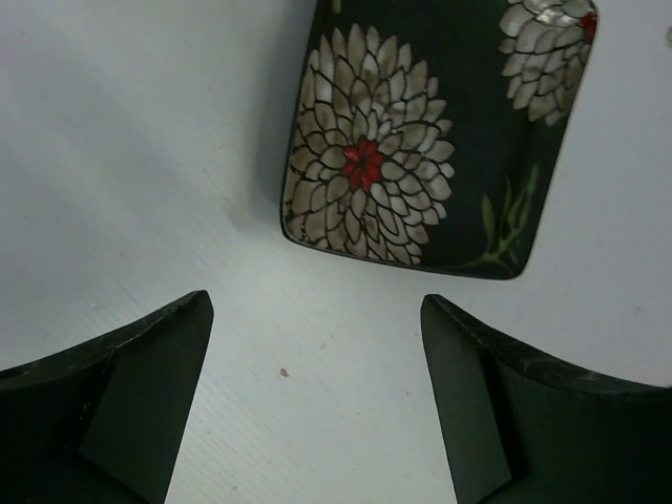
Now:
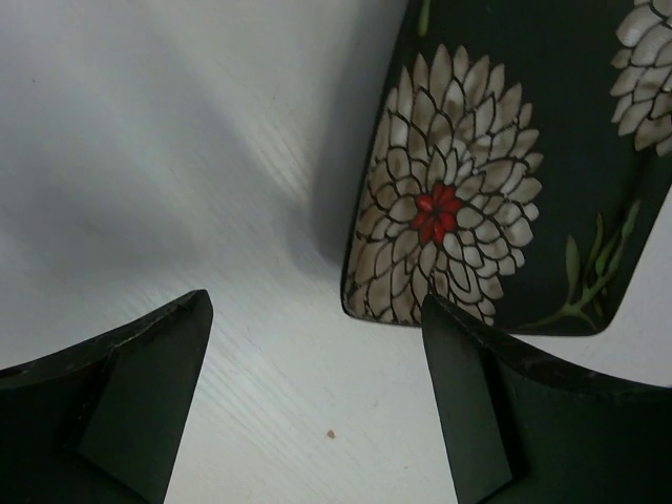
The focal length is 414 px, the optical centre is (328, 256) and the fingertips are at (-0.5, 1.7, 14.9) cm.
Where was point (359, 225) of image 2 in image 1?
[293, 159]
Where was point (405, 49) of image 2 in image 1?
[323, 22]
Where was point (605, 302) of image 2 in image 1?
[518, 250]
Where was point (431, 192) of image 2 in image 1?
[356, 145]
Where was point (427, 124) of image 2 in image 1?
[349, 87]
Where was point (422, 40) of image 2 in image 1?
[337, 16]
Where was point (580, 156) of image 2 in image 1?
[483, 125]
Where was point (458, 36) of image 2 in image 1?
[368, 17]
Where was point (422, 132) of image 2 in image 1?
[344, 93]
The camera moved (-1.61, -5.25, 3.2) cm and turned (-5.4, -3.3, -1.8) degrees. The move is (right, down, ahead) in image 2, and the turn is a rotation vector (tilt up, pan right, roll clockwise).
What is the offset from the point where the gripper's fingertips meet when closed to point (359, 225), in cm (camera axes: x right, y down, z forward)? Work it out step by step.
Match in image 1: (293, 159)
Lens distortion: small
Without the rotation = (293, 159) rotated by (5.4, 3.3, 1.8) degrees = (320, 116)
Parallax in y = 116 - 225 = -109 px
Pixels from centre = 116 - 256 = -140 px
Depth = (focal length * move down - pixels from centre * move ahead) / parallax = (414 * (-5.25) - (-140) * 3.2) / (-109) = (-2173.5 - (-448)) / (-109) = -1725.5 / (-109) = 15.8 cm
Right of the camera = (x - centre x) * depth / focal length = (359 - 328) * 15.8 / 414 = 1.2 cm
Down from the camera = (y - centre y) * depth / focal length = (225 - 256) * 15.8 / 414 = -1.2 cm
Offset = (right, down, depth) - fingertips = (1.2, -1.2, 15.8) - (-0.5, 1.7, 14.9) = (1.7, -2.9, 0.9) cm
If I closed now, would that point be between the fingertips? no
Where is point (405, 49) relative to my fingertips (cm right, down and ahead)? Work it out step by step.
Match in image 1: (323, 22)
Lens distortion: small
Without the rotation = (323, 22) rotated by (5.4, 3.3, 1.8) degrees = (356, -33)
Parallax in y = -33 - 49 = -82 px
Pixels from centre = -33 - 256 = -289 px
Depth = (focal length * move down - pixels from centre * move ahead) / parallax = (414 * (-5.25) - (-289) * 3.2) / (-82) = (-2173.5 - (-924.8)) / (-82) = -1248.7 / (-82) = 15.2 cm
Right of the camera = (x - centre x) * depth / focal length = (405 - 328) * 15.2 / 414 = 2.8 cm
Down from the camera = (y - centre y) * depth / focal length = (49 - 256) * 15.2 / 414 = -7.6 cm
Offset = (right, down, depth) - fingertips = (2.8, -7.6, 15.2) - (-0.5, 1.7, 14.9) = (3.3, -9.3, 0.3) cm
If I closed now, would that point be between the fingertips? no
